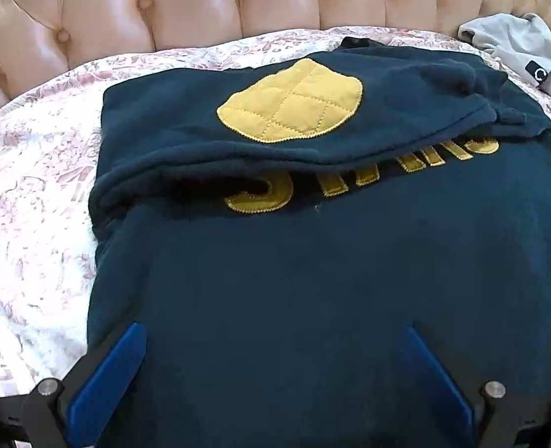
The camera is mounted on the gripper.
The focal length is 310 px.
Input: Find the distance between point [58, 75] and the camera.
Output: Looks like 12.7 inches.
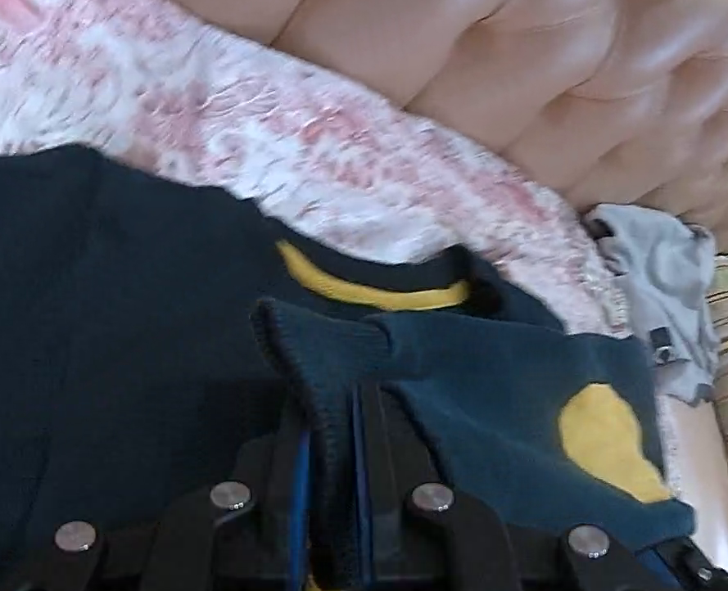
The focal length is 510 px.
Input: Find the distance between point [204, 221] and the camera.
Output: Looks like 7.0 inches.
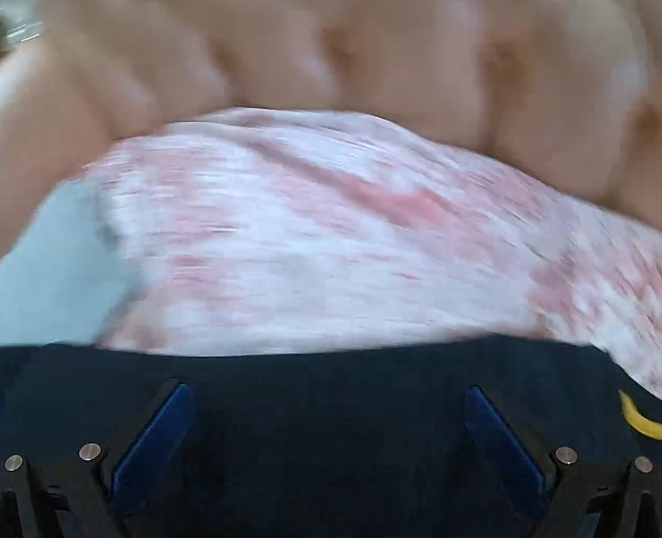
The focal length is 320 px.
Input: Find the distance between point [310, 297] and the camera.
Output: Looks like 6.5 inches.
